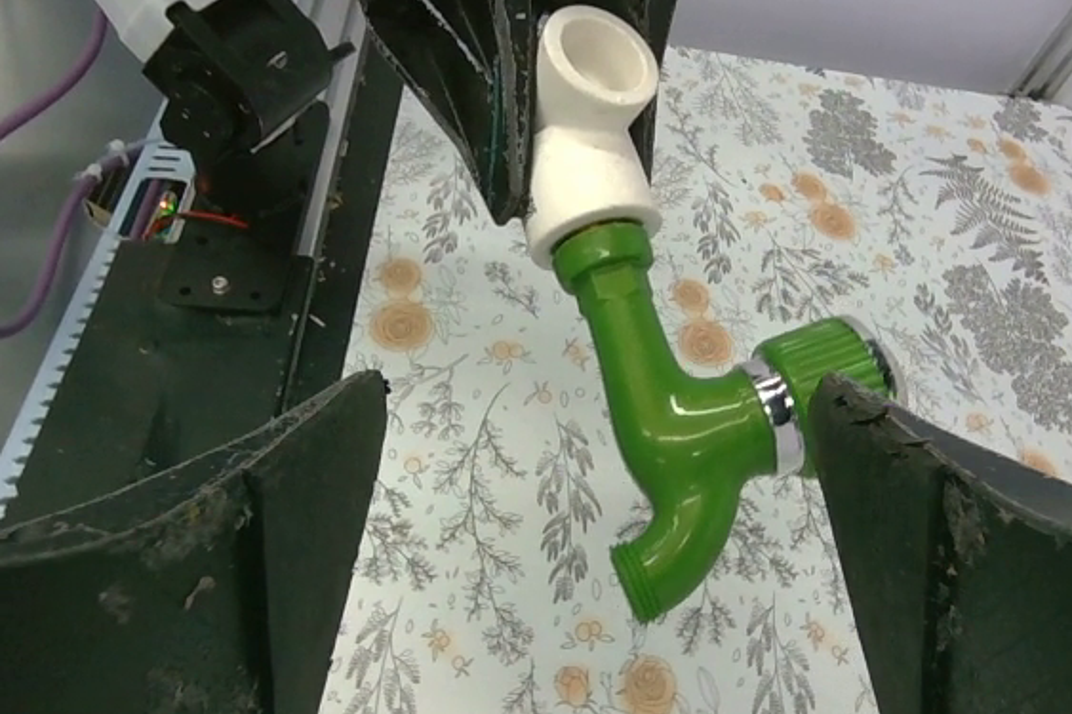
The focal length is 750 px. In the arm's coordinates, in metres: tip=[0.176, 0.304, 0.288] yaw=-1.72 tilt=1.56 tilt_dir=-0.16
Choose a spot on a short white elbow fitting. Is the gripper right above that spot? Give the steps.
Short white elbow fitting: pixel (598, 73)
Spot straight below the gripper: (476, 689)
Gap right in the image: about 0.000 m
Gap up in the image: about 0.099 m
Image right, in the arm's axes = (cos(yaw), sin(yaw)) = (cos(-1.72), sin(-1.72)) = (-0.149, -0.989)
Image up, in the arm's axes = (-sin(yaw), cos(yaw)) = (0.989, -0.149)
Move = gap right * image right + gap up * image up = 0.000 * (-0.149, -0.989) + 0.099 * (0.989, -0.149) = (0.098, -0.015) m
New position = tip + move = (0.176, 0.304) + (0.098, -0.015) = (0.274, 0.289) m
Length of the move = sqrt(0.098^2 + (-0.015)^2) = 0.099 m
Lined up (within 0.02 m)? 0.099 >= 0.02, so no
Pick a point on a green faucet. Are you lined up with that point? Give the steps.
Green faucet: pixel (695, 438)
Spot straight below the gripper: (476, 689)
Gap right in the image: about 0.029 m
Gap up in the image: about 0.004 m
Image right, in the arm's axes = (cos(yaw), sin(yaw)) = (cos(-1.72), sin(-1.72)) = (-0.149, -0.989)
Image up, in the arm's axes = (-sin(yaw), cos(yaw)) = (0.989, -0.149)
Move = gap right * image right + gap up * image up = 0.029 * (-0.149, -0.989) + 0.004 * (0.989, -0.149) = (0.000, -0.029) m
New position = tip + move = (0.176, 0.304) + (0.000, -0.029) = (0.176, 0.275) m
Length of the move = sqrt(0.000^2 + (-0.029)^2) = 0.029 m
Lined up (within 0.02 m)? 0.029 >= 0.02, so no
